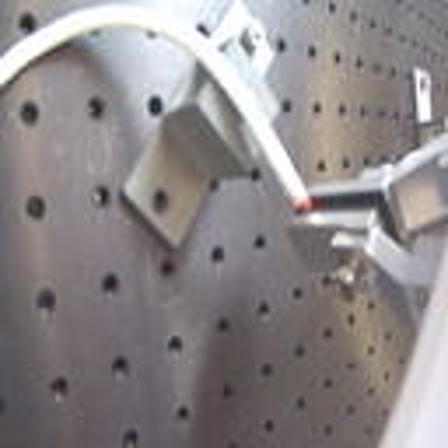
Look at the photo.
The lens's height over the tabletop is 12.3 cm.
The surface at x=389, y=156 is 0.0 cm above the tabletop.
